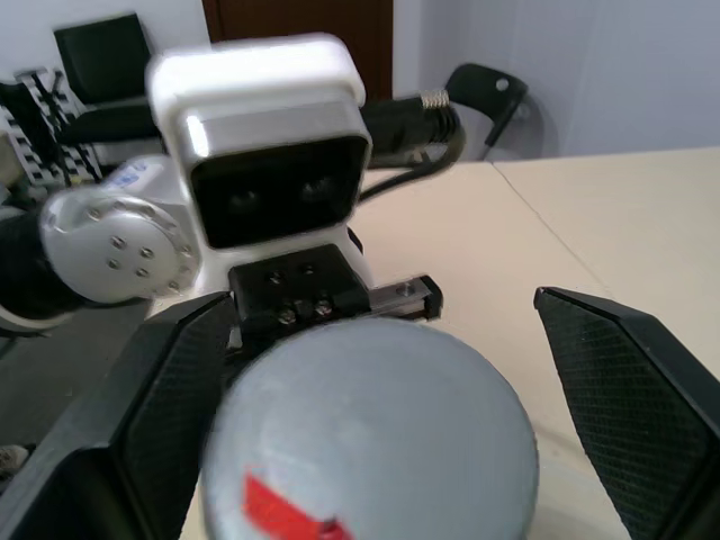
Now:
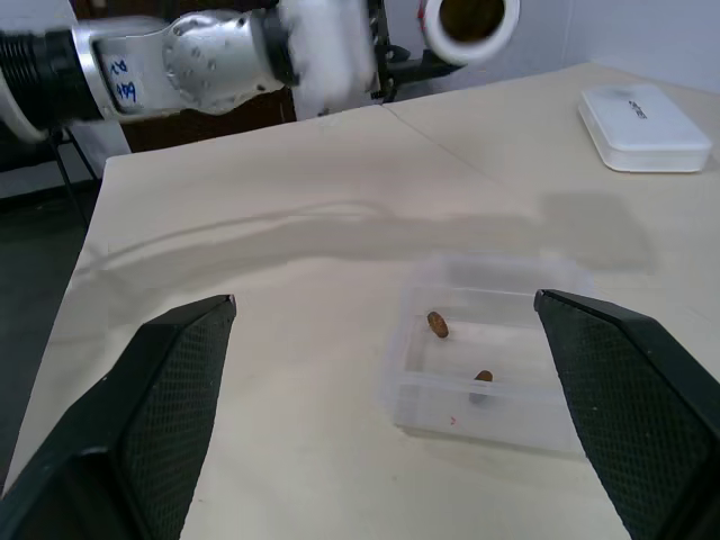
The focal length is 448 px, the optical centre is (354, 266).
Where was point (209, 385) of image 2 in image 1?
on the gripper
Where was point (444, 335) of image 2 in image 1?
out of view
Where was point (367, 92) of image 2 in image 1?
moved
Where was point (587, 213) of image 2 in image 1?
out of view
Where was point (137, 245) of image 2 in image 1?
hidden
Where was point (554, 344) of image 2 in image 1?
on the gripper
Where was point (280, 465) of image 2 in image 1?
out of view
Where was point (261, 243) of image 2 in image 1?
hidden
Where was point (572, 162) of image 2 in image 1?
out of view
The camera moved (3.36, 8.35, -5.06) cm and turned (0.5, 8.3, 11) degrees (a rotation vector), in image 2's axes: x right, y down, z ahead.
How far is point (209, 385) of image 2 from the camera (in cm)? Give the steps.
Match in image 1: it moves with the camera, so can't triangulate
Depth by eye: about 8.4 cm
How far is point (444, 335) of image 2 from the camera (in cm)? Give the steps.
Match in image 1: out of view, so can't triangulate
Depth by eye: about 27.9 cm
